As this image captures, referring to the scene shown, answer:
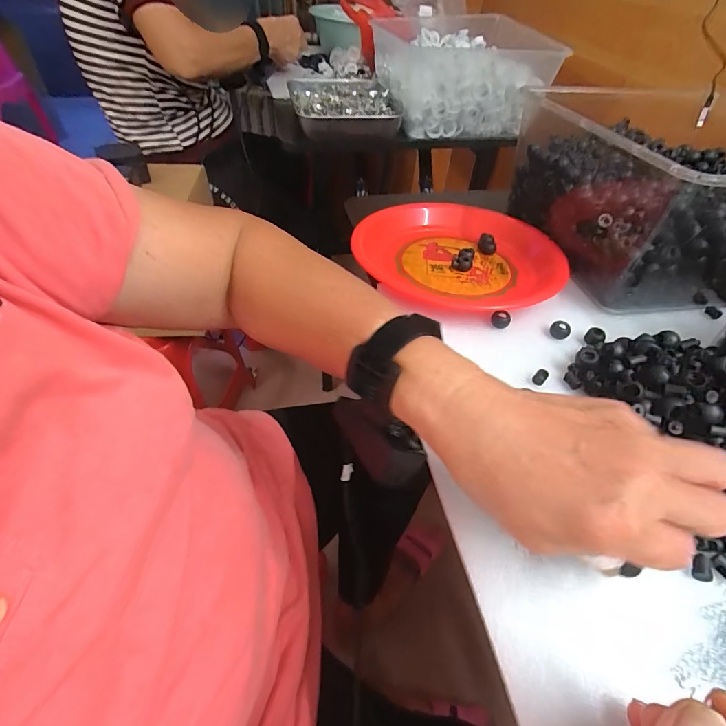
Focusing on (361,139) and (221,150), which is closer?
(361,139)

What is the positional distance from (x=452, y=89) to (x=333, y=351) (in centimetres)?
67.7

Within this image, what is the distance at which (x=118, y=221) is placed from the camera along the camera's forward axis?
0.218 metres

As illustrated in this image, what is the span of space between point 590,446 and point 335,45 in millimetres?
1256

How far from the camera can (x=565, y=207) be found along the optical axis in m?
0.445

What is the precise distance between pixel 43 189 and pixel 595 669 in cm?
36.9

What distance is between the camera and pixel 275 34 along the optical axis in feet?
2.662

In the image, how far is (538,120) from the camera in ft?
2.457

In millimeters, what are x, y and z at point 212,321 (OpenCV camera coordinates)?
(-121, -33, 316)

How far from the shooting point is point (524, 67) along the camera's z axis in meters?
0.692

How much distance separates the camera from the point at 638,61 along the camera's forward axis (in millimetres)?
1000

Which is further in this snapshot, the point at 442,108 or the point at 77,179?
the point at 442,108

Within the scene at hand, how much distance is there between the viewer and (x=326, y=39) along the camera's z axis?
1070 mm

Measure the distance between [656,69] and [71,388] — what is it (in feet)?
4.617

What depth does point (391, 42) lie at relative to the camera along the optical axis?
0.803m

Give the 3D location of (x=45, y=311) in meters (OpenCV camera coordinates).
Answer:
(-0.152, -0.025, 0.188)

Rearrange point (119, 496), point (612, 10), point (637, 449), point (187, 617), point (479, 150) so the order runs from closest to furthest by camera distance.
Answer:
point (637, 449)
point (119, 496)
point (187, 617)
point (479, 150)
point (612, 10)

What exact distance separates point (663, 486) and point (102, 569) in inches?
9.97

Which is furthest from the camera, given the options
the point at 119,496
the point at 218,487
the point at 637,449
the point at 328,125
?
the point at 328,125

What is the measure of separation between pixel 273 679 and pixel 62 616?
0.232 meters

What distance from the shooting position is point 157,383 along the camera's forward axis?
254 millimetres

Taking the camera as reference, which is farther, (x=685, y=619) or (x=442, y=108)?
(x=442, y=108)

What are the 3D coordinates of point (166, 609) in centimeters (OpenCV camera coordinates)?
(-10.7, 13.4, 21.3)
